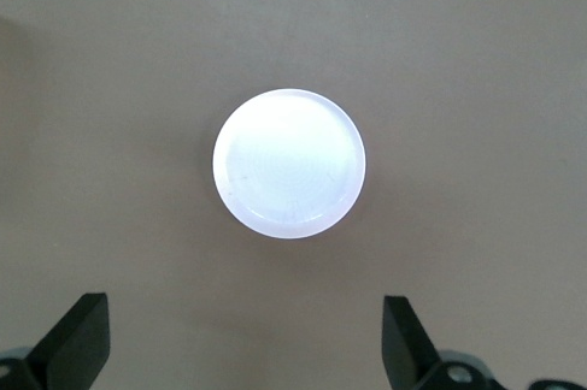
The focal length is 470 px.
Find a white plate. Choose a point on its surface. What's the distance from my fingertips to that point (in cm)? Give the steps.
Where the fingertips would meet: at (250, 307), depth ≈ 16.4 cm
White plate: at (287, 163), depth ≈ 57.6 cm
Forward = object depth - fingertip depth = 57.6 - 16.4 = 41.2 cm
Right of the fingertips ≈ 1.8 cm
Down from the fingertips ≈ -2.9 cm
Distance = sqrt(forward^2 + right^2 + down^2) = sqrt(41.2^2 + 1.8^2 + (-2.9)^2) = 41.3 cm
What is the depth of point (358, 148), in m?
0.56
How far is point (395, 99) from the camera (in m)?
0.57
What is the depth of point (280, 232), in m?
0.59
